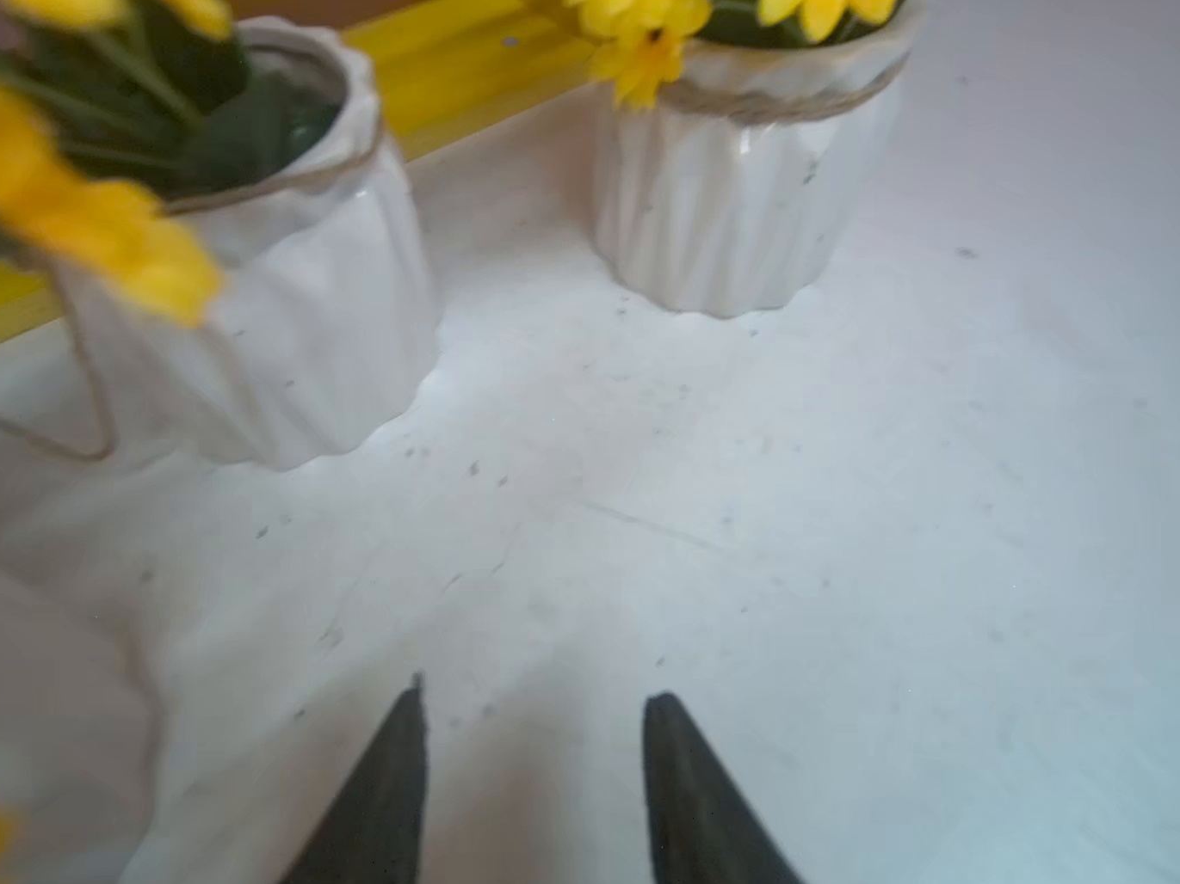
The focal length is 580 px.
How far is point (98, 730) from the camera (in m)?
0.112
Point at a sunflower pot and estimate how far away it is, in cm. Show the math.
Pixel: (731, 174)
Opposite edges: (742, 48), (797, 291)
Size in pixels = √((797 − 742)² + (291 − 48)²) = 249 px
True size ≈ 7.6 cm
Distance = focal length × true size / size in pixels = 580 × 7.6 / 249 = 17.7 cm
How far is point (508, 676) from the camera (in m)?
0.137
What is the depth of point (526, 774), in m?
0.126
